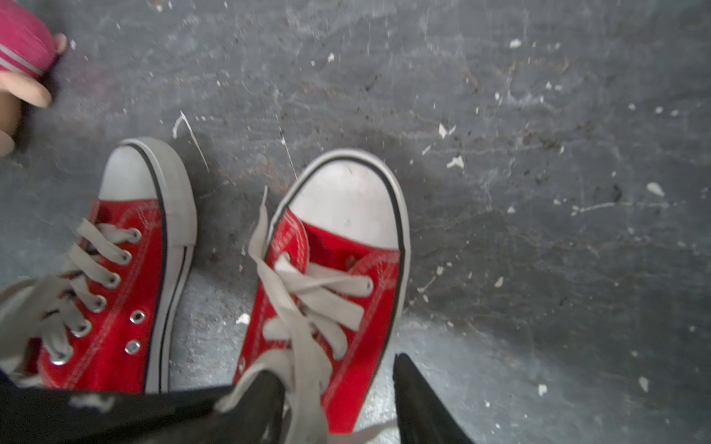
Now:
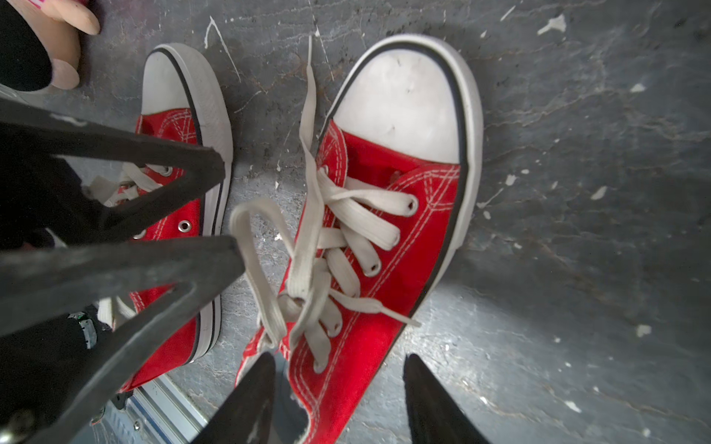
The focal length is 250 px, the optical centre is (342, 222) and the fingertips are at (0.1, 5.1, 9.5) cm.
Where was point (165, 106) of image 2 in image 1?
[130, 196]
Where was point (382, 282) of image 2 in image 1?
[348, 362]
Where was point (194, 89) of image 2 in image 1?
[164, 182]
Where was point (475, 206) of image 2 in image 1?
[413, 287]
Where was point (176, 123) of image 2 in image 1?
[140, 213]
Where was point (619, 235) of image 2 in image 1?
[516, 314]
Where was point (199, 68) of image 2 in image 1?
[170, 162]
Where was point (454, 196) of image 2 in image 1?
[397, 275]
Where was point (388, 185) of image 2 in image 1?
[348, 270]
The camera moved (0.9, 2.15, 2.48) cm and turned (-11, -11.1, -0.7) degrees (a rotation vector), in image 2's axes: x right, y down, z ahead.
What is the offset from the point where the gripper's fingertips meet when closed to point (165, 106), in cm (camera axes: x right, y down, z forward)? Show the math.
Same point in image 1: (130, 196)
Lens distortion: small, but non-square pixels can throw off triangulation
Estimated depth ≈ 18.6 cm
Right of the camera ≈ -13.2 cm
Down from the camera ≈ -8.1 cm
From the fingertips = (right, down, depth) - fingertips = (-13.2, -8.1, 18.6) - (0.1, 5.1, 9.5) = (-13.3, -13.2, 9.1) cm
If I closed now, would that point be between the fingertips? no
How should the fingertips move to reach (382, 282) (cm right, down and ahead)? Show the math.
Same point in image 1: (348, 362)
Lens distortion: small, but non-square pixels can throw off triangulation
Estimated depth ≈ 11.7 cm
Right of the camera ≈ 1.9 cm
Down from the camera ≈ 2.6 cm
From the fingertips = (right, down, depth) - fingertips = (1.9, 2.6, 11.7) - (0.1, 5.1, 9.5) = (1.8, -2.5, 2.2) cm
If I closed now, would that point be between the fingertips? no
